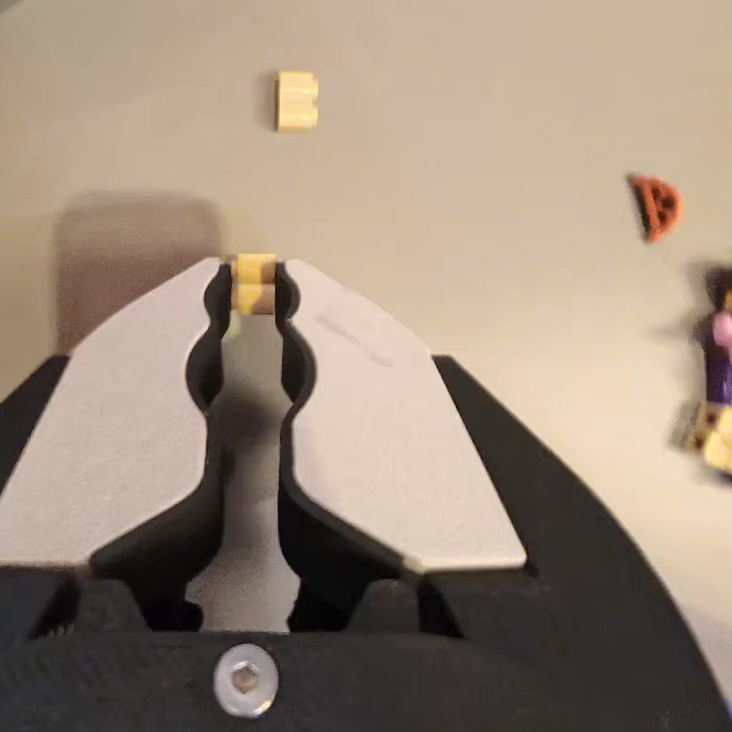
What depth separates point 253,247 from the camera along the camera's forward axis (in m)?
0.157

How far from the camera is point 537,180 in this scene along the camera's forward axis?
0.583 ft

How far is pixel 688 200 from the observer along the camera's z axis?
19.0 cm

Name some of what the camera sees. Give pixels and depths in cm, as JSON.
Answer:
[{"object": "table", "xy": [453, 2], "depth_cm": 16.8}, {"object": "small tan brick", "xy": [255, 294], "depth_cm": 13.4}]

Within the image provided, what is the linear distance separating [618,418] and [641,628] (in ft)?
0.420

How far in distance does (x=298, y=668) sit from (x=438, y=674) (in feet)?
0.042

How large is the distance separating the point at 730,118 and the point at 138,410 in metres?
0.204

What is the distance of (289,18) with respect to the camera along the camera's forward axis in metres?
0.156

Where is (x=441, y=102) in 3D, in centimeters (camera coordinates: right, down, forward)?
(2.2, -8.3, 16.9)

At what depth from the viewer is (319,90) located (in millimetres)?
160

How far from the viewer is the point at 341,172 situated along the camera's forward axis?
6.40 inches

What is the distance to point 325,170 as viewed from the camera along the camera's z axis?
0.161 metres

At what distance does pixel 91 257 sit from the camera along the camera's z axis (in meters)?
0.145

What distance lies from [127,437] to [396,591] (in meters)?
0.041

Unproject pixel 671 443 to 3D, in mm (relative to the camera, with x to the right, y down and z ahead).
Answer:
(88, 21, 191)
